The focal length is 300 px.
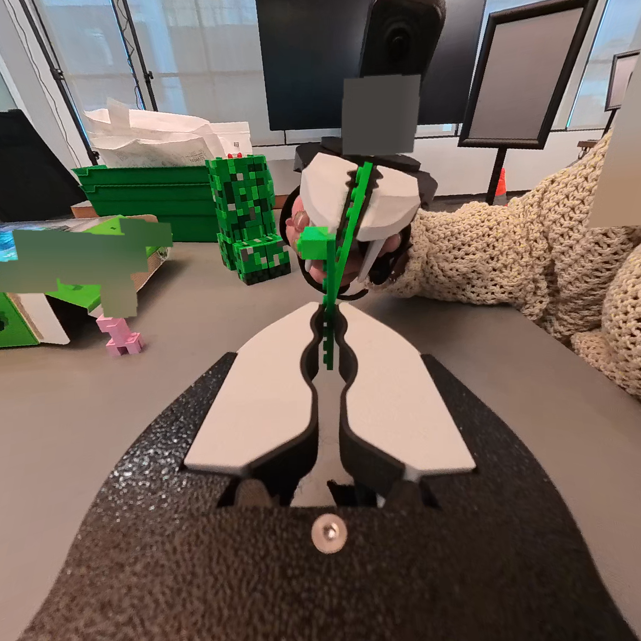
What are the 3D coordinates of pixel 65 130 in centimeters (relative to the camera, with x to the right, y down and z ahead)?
(-273.5, -203.3, 329.9)

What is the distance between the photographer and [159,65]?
10.783ft

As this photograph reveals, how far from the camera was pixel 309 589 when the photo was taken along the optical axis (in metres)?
0.04

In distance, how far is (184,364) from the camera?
0.866ft

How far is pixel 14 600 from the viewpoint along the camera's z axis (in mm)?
131

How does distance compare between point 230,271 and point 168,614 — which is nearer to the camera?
point 168,614

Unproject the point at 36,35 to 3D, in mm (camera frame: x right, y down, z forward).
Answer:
(-1168, -1171, 1275)

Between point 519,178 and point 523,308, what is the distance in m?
4.50

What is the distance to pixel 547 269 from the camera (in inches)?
11.13

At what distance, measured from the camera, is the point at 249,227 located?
0.40 m

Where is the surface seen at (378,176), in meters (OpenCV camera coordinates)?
(0.033, -0.080, 0.167)

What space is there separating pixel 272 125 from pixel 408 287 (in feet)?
8.82

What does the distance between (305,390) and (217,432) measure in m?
0.02

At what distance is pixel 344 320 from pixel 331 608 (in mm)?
83

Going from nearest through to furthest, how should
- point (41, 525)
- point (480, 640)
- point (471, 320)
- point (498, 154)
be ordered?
point (480, 640) < point (41, 525) < point (471, 320) < point (498, 154)

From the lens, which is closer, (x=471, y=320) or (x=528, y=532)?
(x=528, y=532)

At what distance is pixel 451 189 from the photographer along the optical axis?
12.956 ft

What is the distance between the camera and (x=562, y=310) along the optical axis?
283 mm

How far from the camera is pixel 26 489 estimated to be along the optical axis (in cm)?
17.4

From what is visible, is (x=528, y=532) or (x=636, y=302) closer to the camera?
(x=528, y=532)

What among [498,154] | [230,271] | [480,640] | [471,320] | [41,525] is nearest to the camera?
[480,640]

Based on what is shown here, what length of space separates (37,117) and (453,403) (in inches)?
186.26

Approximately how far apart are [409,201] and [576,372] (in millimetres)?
205
